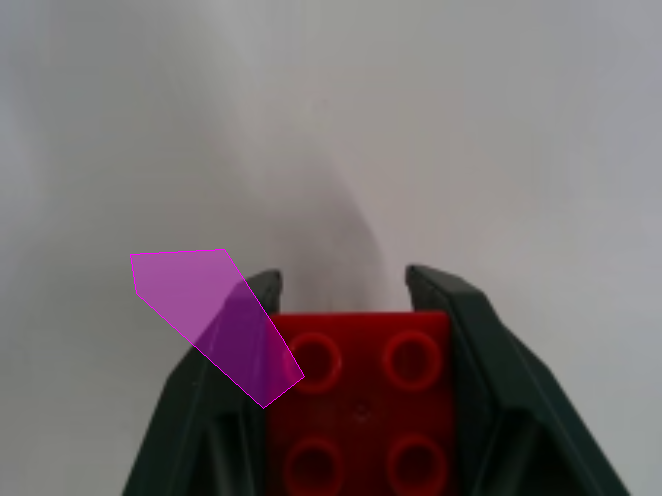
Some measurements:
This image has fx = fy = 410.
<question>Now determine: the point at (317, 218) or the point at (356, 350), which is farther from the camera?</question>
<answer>point at (317, 218)</answer>
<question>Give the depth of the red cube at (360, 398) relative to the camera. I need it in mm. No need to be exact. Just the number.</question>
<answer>66</answer>
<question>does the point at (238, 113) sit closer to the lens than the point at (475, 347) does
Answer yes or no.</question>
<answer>No</answer>
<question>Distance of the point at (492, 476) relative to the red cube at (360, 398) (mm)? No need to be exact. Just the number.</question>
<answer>22</answer>
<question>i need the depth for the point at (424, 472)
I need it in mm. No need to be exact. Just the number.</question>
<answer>63</answer>
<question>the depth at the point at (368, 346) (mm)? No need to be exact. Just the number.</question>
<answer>68</answer>
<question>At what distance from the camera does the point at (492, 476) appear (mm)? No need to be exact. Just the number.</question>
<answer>57</answer>
